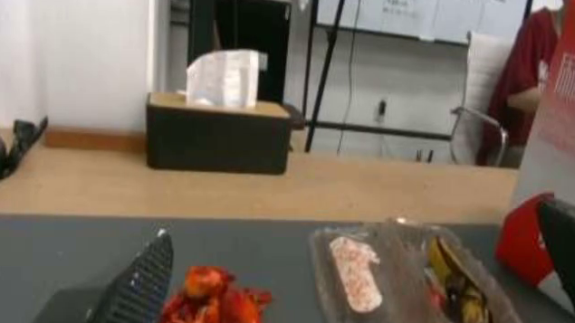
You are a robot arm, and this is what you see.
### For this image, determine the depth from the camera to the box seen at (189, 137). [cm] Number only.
68.5

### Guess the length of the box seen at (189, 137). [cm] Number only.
22.5

